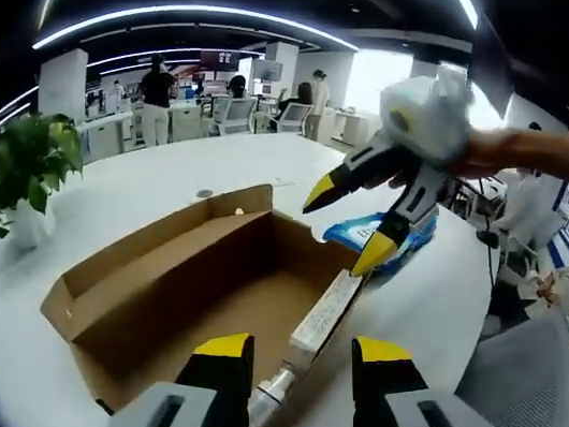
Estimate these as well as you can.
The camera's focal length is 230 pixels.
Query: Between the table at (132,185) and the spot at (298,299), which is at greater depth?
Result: the table at (132,185)
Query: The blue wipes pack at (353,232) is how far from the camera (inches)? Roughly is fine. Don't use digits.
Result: fifteen inches
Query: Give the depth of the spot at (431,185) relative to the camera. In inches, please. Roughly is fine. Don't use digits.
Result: seven inches
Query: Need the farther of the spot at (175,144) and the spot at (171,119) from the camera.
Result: the spot at (171,119)
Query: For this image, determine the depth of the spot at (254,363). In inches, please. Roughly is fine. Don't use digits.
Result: eight inches
